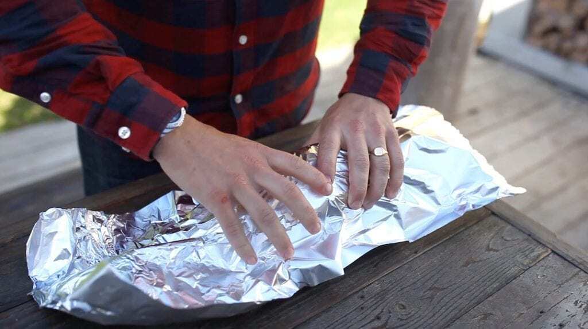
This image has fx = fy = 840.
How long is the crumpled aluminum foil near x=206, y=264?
55.0 cm
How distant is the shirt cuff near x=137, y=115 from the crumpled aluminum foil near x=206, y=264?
17.6 cm
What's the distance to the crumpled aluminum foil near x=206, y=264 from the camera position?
89.7 cm
